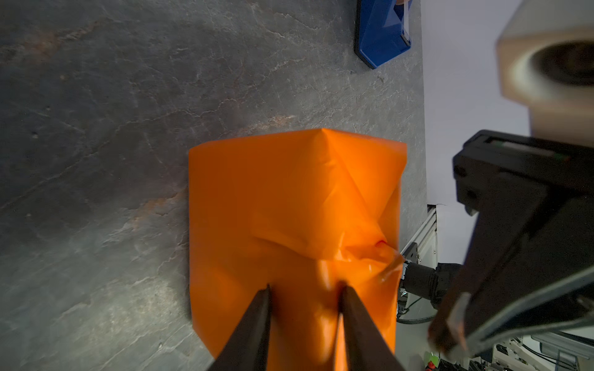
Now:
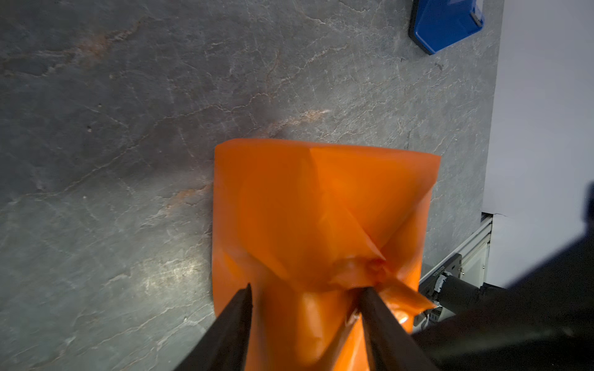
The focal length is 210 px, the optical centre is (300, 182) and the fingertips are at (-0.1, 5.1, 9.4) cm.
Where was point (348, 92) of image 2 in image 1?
[309, 99]
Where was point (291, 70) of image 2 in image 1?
[256, 78]
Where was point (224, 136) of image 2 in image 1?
[194, 141]
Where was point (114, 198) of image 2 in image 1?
[68, 213]
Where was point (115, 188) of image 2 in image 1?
[69, 201]
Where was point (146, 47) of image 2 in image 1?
[104, 48]
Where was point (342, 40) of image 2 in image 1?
[300, 53]
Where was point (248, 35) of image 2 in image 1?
[214, 43]
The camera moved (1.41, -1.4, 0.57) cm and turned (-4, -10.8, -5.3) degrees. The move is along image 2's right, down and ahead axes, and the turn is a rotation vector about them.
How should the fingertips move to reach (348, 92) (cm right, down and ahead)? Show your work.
Match in image 1: (309, 99)
Lens distortion: small
Corrected for the turn = (309, 99) rotated by (4, 10.8, 5.3) degrees = (359, 82)
Parallax in x = 359 - 348 = 11 px
Pixels from centre = 359 - 300 = 59 px
Depth = (focal length × move right - pixels from centre × move ahead) / parallax = (210 × 1.41 - 59 × 0.57) / 11 = (296.1 - 33.63) / 11 = 262.47 / 11 = 23.9 cm
Right of the camera ≈ 5.4 cm
Down from the camera ≈ -9.6 cm
Offset = (right, down, depth) - fingertips = (5.4, -9.6, 23.9) - (-0.1, 5.1, 9.4) = (5.5, -14.7, 14.5) cm
If I closed now, would that point be between the fingertips? no
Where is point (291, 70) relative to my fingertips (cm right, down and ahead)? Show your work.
Match in image 1: (256, 78)
Lens distortion: small
Corrected for the turn = (256, 78) rotated by (4, 10.8, 5.3) degrees = (306, 59)
Parallax in x = 306 - 291 = 15 px
Pixels from centre = 306 - 300 = 6 px
Depth = (focal length × move right - pixels from centre × move ahead) / parallax = (210 × 1.41 - 6 × 0.57) / 15 = (296.1 - 3.42) / 15 = 292.68 / 15 = 19.5 cm
Right of the camera ≈ -0.9 cm
Down from the camera ≈ -9.7 cm
Offset = (right, down, depth) - fingertips = (-0.9, -9.7, 19.5) - (-0.1, 5.1, 9.4) = (-0.8, -14.8, 10.1) cm
If I closed now, would that point be between the fingertips? no
